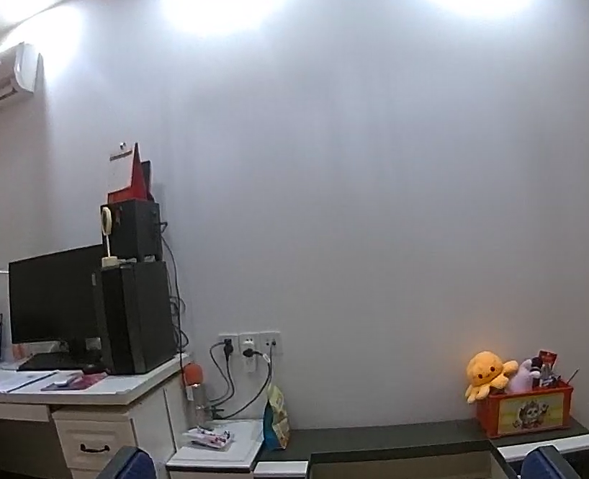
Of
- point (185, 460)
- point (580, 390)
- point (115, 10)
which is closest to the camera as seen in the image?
point (185, 460)

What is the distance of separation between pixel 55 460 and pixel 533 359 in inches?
87.28

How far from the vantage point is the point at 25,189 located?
1.807 metres

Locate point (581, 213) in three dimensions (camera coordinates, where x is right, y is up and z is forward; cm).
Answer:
(108.8, 14.6, 145.2)

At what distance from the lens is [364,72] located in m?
1.603

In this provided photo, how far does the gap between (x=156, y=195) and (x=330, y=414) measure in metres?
1.072

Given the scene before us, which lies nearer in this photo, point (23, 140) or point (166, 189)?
point (166, 189)

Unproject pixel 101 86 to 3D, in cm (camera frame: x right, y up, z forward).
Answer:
(-85.4, 71.1, 177.0)

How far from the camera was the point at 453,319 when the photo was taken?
1500 mm

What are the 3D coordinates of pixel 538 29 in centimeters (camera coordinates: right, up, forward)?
(97.7, 93.9, 152.1)

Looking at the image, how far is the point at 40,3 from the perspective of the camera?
1821 mm

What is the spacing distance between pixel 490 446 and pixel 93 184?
5.706 ft

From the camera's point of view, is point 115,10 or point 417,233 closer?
point 417,233

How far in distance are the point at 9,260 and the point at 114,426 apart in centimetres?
118.8

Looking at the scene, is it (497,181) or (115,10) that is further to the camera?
(115,10)

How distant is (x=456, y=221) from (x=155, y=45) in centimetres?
143.8

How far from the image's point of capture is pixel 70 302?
5.107 ft

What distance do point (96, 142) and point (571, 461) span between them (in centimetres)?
215.7

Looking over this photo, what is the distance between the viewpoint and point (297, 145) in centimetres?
161.7

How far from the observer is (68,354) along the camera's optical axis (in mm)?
1596

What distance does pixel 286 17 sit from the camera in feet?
5.460

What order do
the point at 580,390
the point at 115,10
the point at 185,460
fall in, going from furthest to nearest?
the point at 115,10, the point at 580,390, the point at 185,460

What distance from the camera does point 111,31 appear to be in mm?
1788
